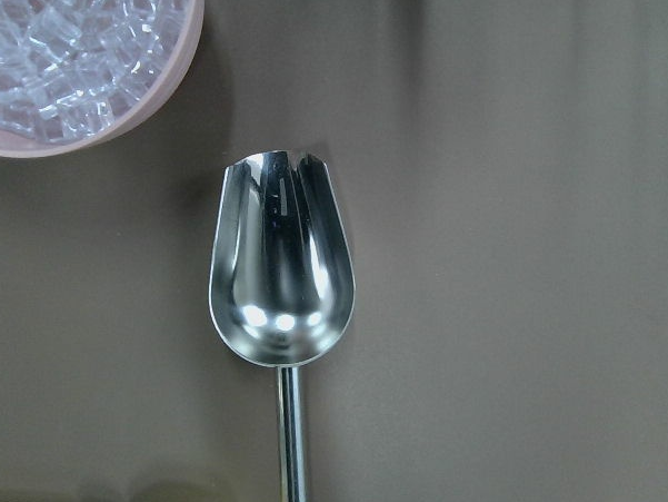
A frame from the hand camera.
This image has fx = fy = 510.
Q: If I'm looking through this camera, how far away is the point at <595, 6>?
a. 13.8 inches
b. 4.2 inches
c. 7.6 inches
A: a.
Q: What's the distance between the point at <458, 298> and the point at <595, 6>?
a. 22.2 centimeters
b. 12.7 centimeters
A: a.
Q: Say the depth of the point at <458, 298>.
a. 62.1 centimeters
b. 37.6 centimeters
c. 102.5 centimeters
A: b.
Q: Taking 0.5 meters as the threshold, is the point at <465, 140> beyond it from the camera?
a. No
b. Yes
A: a.
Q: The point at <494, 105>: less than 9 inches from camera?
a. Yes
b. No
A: b.
